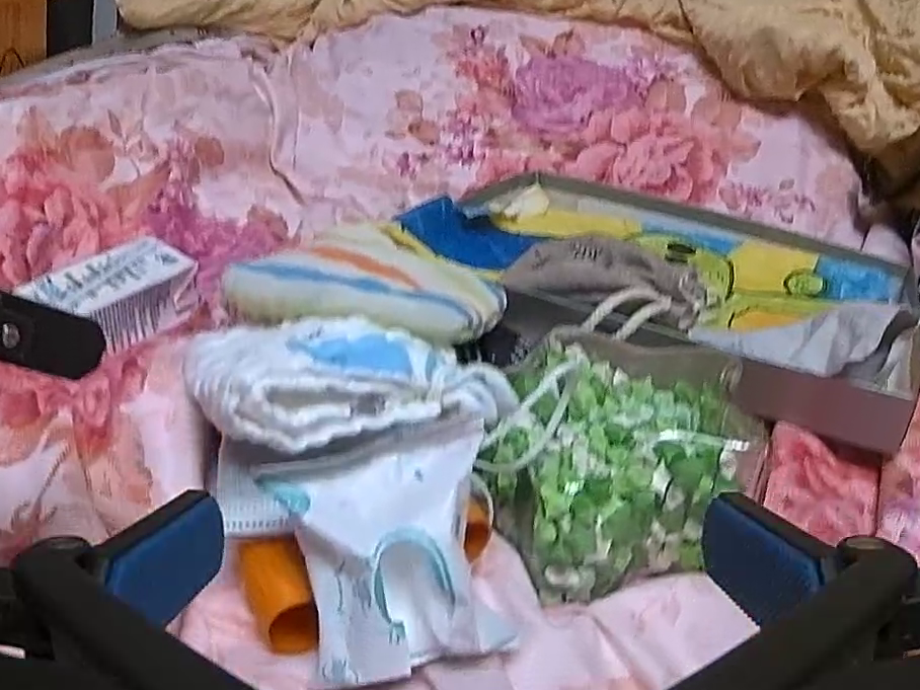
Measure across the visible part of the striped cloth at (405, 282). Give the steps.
Real span ≈ 13.1 cm
Endpoints: (239, 262), (504, 294)
Span in pixels = √((504 - 239)² + (294 - 262)²) = 267 px
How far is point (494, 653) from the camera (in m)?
0.248
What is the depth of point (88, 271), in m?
0.403
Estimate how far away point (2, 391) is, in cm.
30.3
